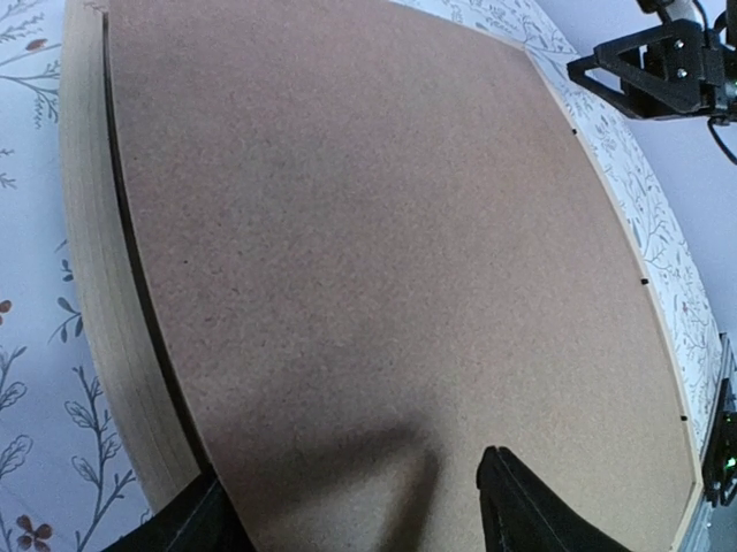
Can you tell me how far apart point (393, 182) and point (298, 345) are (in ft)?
0.26

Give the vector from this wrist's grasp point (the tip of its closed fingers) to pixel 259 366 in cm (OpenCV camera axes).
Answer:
(-2.9, -2.5, 1.0)

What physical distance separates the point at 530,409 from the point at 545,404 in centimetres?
1.2

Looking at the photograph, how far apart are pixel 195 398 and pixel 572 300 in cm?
19.4

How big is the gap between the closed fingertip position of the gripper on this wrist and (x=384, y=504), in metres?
0.02

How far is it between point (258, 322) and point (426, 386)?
0.06 metres

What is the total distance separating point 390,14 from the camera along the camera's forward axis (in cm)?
20.7

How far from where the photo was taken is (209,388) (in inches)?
3.67

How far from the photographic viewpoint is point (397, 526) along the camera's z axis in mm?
105

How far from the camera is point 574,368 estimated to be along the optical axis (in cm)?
17.9

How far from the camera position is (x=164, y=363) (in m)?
0.09

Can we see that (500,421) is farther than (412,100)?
No

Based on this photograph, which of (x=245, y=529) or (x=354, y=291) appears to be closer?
(x=245, y=529)

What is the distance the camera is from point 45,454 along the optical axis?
8.5 cm

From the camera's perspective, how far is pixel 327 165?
0.14m

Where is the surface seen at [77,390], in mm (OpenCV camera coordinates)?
(-92, 38, 98)

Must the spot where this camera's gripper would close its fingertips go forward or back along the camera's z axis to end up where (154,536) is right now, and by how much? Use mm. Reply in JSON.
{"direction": "back", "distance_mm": 42}

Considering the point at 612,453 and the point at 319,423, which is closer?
the point at 319,423

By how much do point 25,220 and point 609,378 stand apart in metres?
0.30

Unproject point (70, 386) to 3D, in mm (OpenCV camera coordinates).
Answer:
(-94, 37, 97)

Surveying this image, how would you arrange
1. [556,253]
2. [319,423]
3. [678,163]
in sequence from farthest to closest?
[678,163]
[556,253]
[319,423]

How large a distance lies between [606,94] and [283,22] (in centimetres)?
25.4

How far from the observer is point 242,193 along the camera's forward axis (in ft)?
0.39

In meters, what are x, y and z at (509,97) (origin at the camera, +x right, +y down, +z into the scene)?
(0.102, -0.123, 0.247)

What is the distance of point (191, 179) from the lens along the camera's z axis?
112 millimetres

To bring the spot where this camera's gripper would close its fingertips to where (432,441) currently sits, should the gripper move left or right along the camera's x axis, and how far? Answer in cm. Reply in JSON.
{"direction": "right", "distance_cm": 2.2}

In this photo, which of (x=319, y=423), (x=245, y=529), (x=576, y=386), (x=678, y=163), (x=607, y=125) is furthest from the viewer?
(x=678, y=163)
